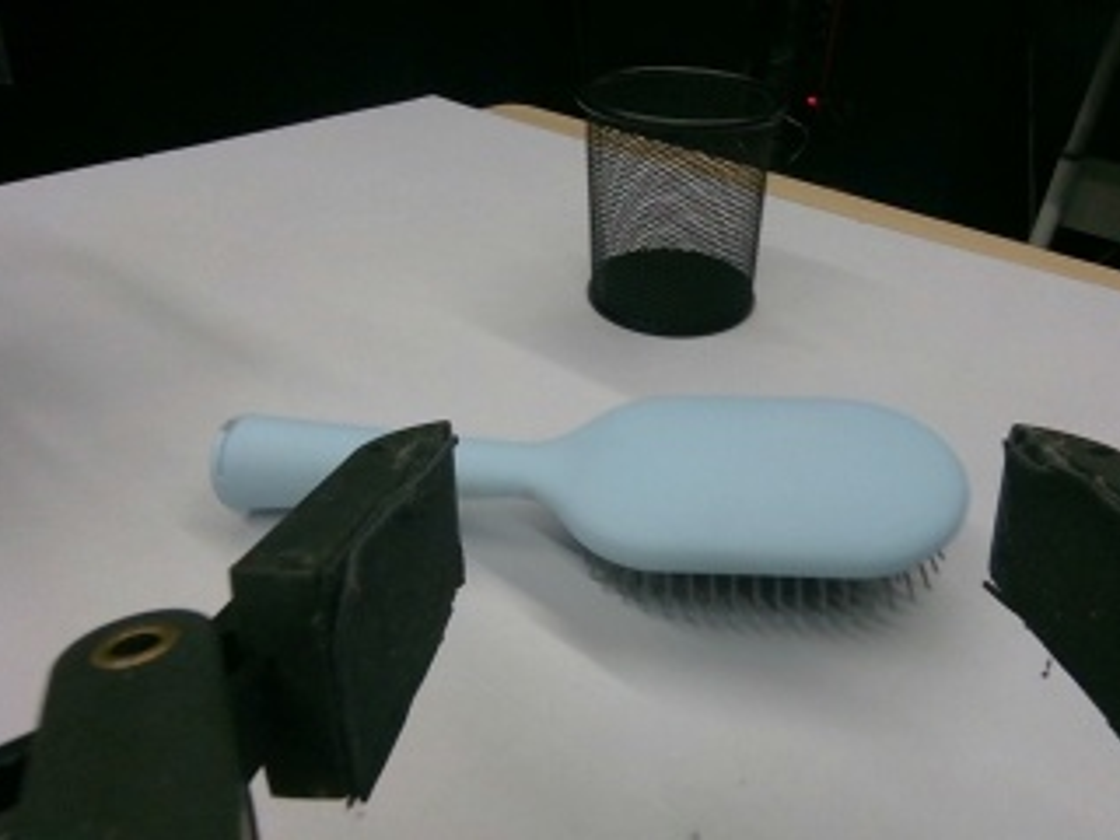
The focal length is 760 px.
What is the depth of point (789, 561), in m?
0.194
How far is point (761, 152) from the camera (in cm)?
31.4
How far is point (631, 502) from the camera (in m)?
0.203
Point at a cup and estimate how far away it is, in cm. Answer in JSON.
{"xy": [673, 194], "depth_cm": 30.8}
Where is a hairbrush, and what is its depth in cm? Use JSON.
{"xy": [761, 481], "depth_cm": 20.6}
